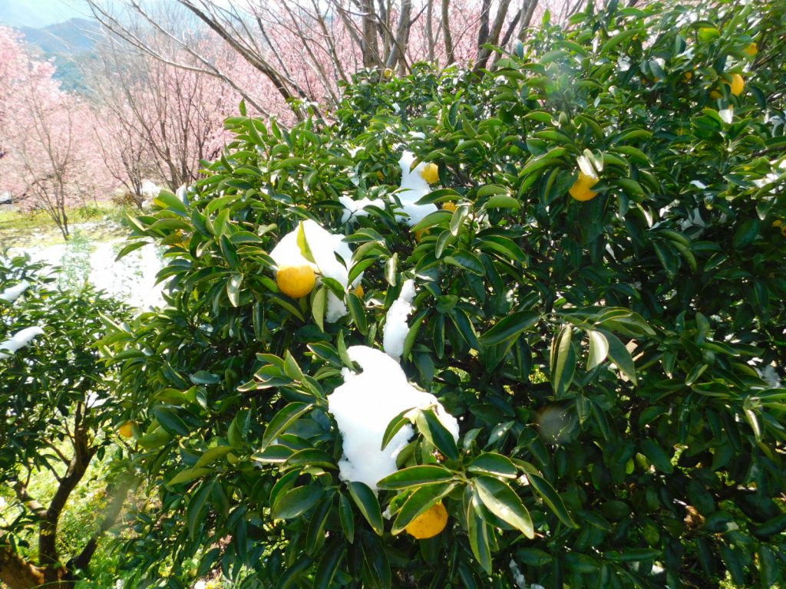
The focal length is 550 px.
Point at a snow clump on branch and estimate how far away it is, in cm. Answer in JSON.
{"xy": [374, 415], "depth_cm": 99.9}
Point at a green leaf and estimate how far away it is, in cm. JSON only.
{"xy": [415, 477], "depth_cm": 82.4}
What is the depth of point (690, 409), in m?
1.168
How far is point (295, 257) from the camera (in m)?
1.264
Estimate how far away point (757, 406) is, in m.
1.047
